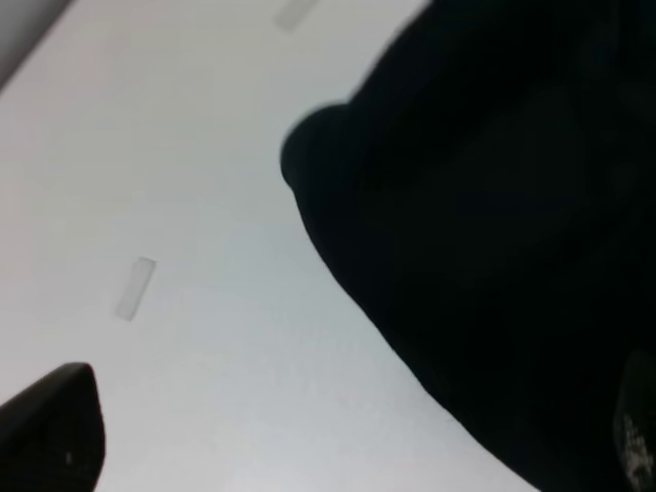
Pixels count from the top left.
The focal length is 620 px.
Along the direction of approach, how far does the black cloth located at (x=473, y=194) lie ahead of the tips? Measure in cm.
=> The black cloth located at (x=473, y=194) lies ahead of the gripper tips, along the gripper axis, by 15.1 centimetres.
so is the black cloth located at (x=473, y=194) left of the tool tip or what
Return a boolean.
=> false
